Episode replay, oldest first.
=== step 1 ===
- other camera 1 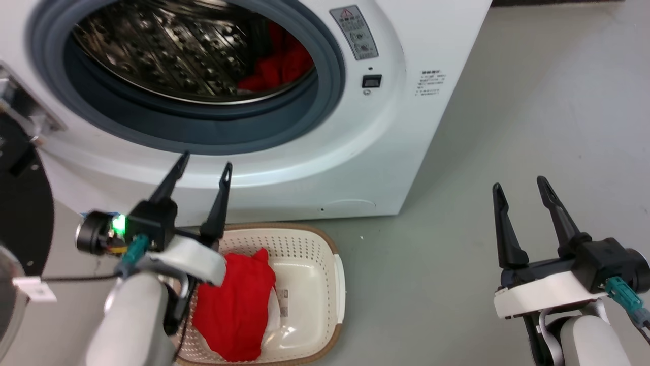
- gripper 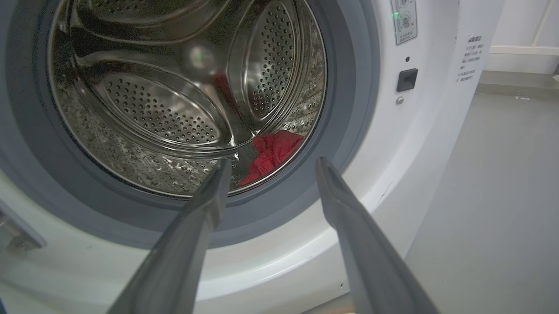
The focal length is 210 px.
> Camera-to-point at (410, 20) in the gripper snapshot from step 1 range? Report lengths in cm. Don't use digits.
Twenty centimetres
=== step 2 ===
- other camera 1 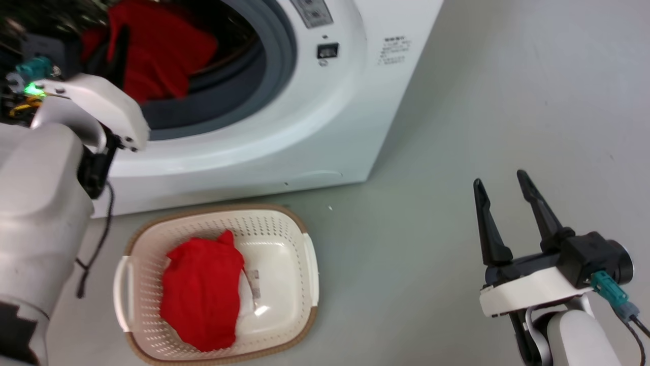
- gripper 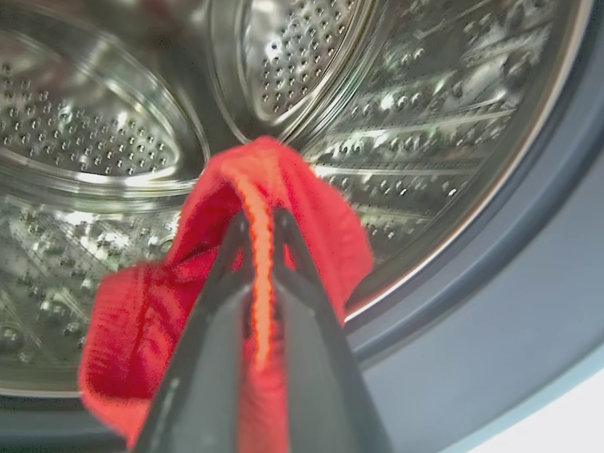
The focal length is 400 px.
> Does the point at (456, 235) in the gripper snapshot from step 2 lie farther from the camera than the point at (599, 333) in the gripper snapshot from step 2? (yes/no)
Yes
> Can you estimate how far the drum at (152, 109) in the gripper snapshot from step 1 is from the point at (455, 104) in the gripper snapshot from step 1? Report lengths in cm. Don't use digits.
Sixty-one centimetres
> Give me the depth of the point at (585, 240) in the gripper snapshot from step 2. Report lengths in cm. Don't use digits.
Nineteen centimetres
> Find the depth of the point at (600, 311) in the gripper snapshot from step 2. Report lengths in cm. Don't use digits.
Eighteen centimetres
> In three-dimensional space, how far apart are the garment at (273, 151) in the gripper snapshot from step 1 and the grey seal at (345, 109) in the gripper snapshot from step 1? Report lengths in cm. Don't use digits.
Twenty-five centimetres
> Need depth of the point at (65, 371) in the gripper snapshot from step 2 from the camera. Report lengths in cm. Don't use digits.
Twenty-one centimetres
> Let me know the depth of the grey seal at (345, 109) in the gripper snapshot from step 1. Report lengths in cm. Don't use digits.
Twenty-four centimetres
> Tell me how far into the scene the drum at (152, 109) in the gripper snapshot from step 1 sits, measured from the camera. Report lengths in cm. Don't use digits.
Fifty-four centimetres
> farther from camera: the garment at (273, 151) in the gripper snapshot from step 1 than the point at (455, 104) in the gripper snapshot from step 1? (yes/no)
Yes
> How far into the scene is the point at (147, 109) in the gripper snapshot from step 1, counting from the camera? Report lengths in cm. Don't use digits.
Fifty-four centimetres
